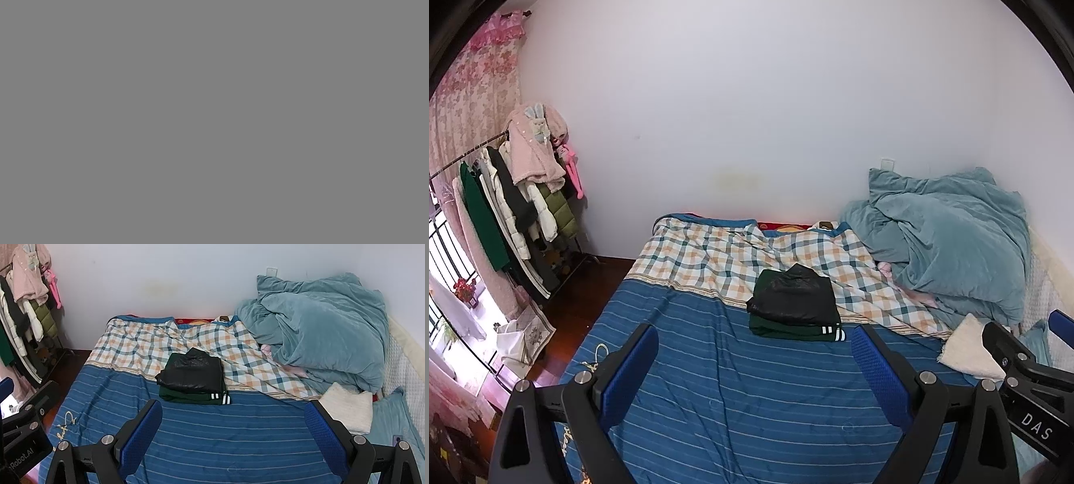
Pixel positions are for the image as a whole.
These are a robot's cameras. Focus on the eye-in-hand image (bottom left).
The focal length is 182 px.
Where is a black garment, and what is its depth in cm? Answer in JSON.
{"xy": [190, 371], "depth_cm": 82.8}
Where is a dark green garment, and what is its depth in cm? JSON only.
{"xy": [202, 399], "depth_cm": 76.3}
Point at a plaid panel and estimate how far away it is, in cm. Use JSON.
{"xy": [175, 344], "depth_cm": 105.7}
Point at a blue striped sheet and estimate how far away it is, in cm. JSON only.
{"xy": [235, 447], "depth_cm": 62.6}
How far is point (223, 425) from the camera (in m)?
0.70
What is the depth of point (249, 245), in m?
1.00
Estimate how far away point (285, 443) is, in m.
0.64
